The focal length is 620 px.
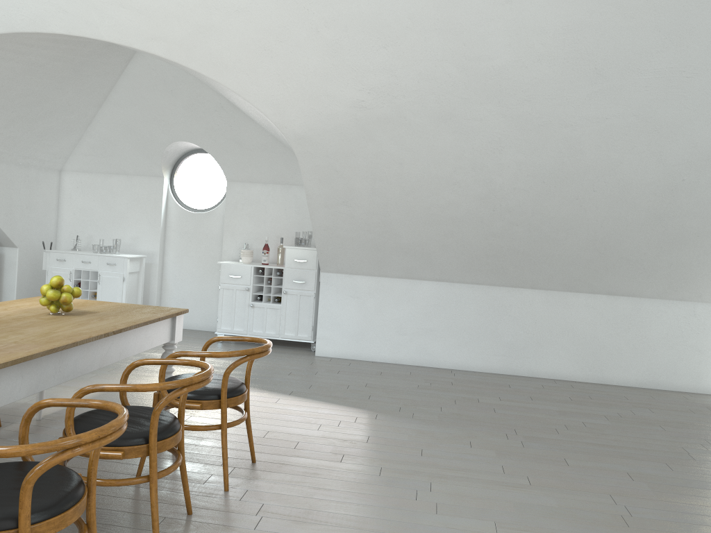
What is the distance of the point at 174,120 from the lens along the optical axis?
6.89 metres

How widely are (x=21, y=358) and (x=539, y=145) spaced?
378 centimetres

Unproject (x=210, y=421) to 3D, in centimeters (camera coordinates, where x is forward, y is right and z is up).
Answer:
(421, -99, -119)

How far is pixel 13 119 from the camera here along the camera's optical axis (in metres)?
6.28

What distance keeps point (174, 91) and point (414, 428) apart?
4.38 meters

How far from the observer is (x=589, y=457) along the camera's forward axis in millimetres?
4026

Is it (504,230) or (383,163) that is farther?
(504,230)

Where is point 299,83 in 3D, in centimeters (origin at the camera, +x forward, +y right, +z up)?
(454, -41, 121)

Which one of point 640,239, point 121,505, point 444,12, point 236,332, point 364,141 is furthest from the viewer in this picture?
point 236,332

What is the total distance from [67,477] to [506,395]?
420 cm

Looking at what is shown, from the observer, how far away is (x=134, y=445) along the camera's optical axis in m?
2.46

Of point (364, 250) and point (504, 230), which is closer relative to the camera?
point (504, 230)

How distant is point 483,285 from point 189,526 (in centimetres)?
430

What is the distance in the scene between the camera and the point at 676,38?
383cm

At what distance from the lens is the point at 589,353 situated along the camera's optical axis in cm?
629

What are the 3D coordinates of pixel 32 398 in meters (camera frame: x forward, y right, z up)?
(4.46, -2.34, -1.09)

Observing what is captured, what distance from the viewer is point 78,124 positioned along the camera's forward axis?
22.9 ft

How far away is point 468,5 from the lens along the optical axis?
3.84 metres

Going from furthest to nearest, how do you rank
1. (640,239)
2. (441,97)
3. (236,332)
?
1. (236,332)
2. (640,239)
3. (441,97)

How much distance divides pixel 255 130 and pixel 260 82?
2.29 metres

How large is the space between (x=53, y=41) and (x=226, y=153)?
7.71 ft

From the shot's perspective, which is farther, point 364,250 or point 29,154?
point 29,154

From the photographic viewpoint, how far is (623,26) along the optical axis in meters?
3.82
